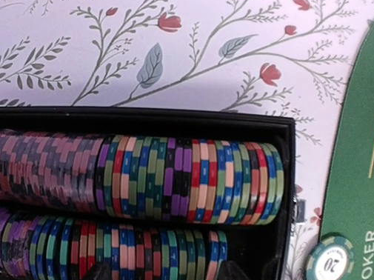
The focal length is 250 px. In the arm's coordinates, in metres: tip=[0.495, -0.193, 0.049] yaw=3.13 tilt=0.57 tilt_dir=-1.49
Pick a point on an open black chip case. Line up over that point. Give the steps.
Open black chip case: at (151, 113)
Spot straight below the gripper: (164, 271)
Offset right in the picture ≈ -0.007 m
Offset up in the picture ≈ 0.068 m
Picture right, in the arm's axes = (cos(yaw), sin(yaw)) = (cos(3.13), sin(3.13)) = (-1.000, 0.012)
Picture up, in the arm's axes = (-sin(yaw), cos(yaw)) = (-0.012, -1.000)
Move = offset right · picture right + offset up · picture up = -0.007 · (-1.000, 0.012) + 0.068 · (-0.012, -1.000) = (0.006, -0.068) m
Target = tip + move = (0.495, -0.193) + (0.006, -0.068) = (0.501, -0.261) m
Length of the move = √(0.006² + (-0.068)²) = 0.068 m
Already lined up (within 0.02 m)? 0.068 ≥ 0.02, so no
